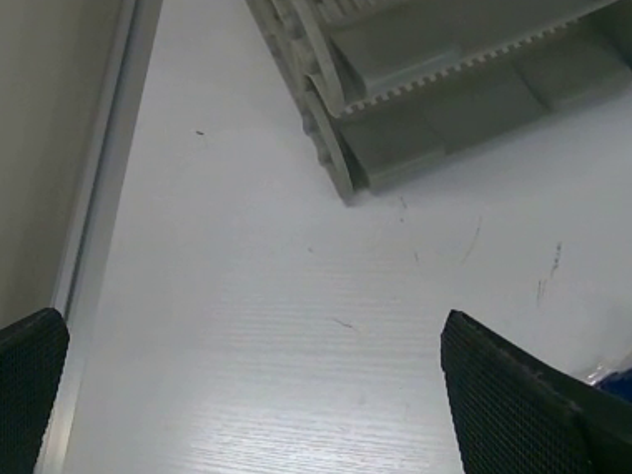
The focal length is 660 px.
Input: How far must the end effector move forward until its tips are level with the metal strip @ (102, 215)?
Output: 26.8 cm
Input: How far to the side of the end effector does the metal strip @ (102, 215) lie?
Output: left: 13.5 cm
